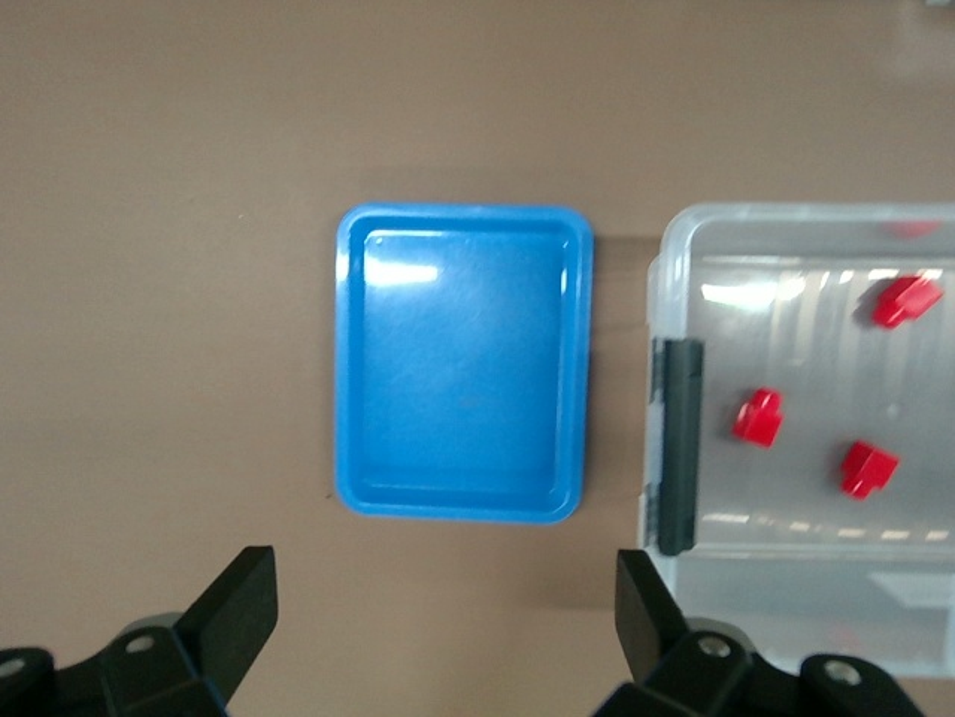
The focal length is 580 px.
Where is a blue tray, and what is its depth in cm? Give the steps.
Location: (463, 302)
Edge pixels: (457, 519), (466, 206)
Span in pixels = sqrt((466 - 457)^2 + (519 - 206)^2) = 313 px
Physical span: about 33.1 cm
Depth = focal length * physical span / span in pixels = 580 * 33.1 / 313 = 61.3 cm
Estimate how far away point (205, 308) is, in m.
0.64
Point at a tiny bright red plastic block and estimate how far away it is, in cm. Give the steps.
Location: (870, 466)
Edge pixels: (853, 497), (878, 448)
Span in pixels = sqrt((878 - 853)^2 + (497 - 448)^2) = 55 px
Physical span: about 5.8 cm
Depth = focal length * physical span / span in pixels = 580 * 5.8 / 55 = 61.2 cm
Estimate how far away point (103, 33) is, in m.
0.61
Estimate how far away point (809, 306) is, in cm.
61.2
